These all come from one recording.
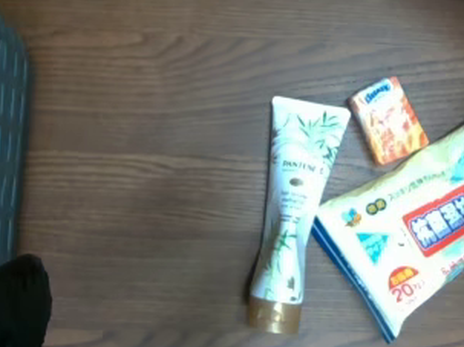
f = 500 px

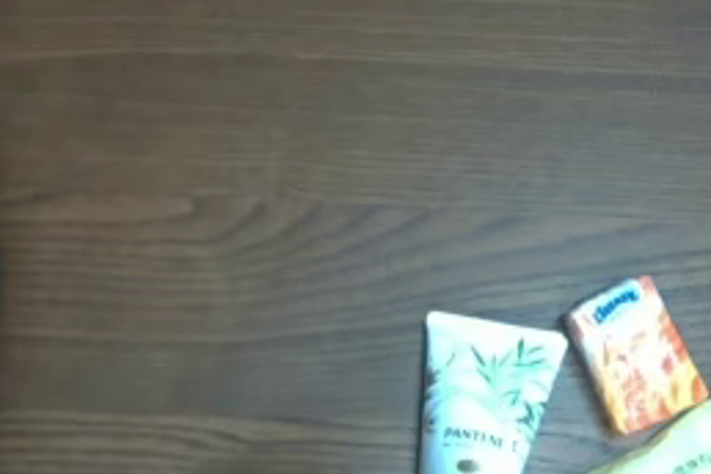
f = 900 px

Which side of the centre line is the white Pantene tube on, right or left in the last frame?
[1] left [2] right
2
